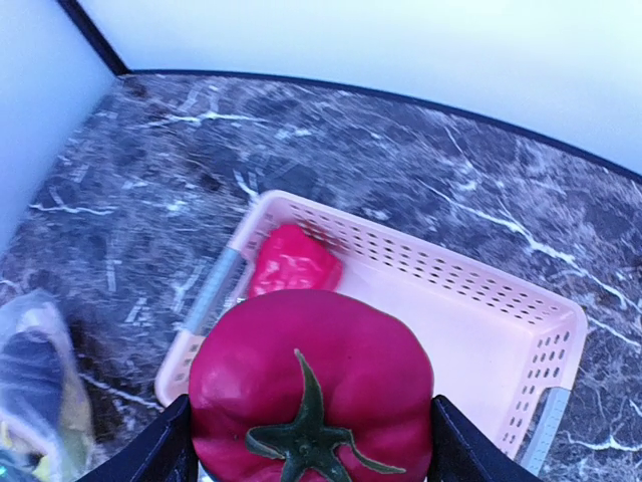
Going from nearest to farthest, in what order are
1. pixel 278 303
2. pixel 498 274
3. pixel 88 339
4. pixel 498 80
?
1. pixel 278 303
2. pixel 498 274
3. pixel 498 80
4. pixel 88 339

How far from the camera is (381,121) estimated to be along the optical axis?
41.4cm

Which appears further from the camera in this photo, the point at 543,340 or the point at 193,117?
the point at 193,117

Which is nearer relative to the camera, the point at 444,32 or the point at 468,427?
the point at 468,427

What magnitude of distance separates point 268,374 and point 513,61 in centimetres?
41.2

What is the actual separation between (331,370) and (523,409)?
0.25 m

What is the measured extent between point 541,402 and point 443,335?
11.1 cm

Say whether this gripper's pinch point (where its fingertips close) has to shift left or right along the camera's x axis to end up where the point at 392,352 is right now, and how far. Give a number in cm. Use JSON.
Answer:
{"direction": "right", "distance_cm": 2.1}

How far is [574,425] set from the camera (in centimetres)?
23.0

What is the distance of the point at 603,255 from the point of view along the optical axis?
28.5 centimetres

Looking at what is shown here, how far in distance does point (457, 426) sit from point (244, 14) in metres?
0.53

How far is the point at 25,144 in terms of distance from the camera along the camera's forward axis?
512 millimetres

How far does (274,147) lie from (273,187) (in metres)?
0.06

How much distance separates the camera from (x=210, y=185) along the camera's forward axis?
43.0 centimetres

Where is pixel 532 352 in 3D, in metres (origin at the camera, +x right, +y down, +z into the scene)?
(0.201, 0.101, 0.257)

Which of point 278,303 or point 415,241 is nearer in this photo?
point 278,303

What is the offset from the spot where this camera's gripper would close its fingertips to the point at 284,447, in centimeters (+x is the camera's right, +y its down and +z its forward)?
(-0.7, -0.1, -1.9)

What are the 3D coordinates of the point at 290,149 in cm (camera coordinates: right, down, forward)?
(-2.7, -11.7, 42.5)

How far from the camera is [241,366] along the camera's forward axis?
0.268ft

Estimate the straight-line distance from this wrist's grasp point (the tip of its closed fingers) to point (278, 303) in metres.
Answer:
0.04

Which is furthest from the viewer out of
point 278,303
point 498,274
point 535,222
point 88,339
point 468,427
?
point 88,339

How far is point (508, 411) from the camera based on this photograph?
25.1 cm

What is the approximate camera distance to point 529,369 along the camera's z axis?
0.821ft

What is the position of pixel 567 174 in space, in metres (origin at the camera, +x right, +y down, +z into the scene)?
(0.308, -0.081, 0.330)

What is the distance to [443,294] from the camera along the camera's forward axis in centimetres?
30.7

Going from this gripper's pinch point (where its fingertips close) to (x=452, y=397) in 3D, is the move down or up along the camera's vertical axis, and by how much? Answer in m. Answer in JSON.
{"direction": "down", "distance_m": 0.088}

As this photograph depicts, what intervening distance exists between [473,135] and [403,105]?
0.10 m
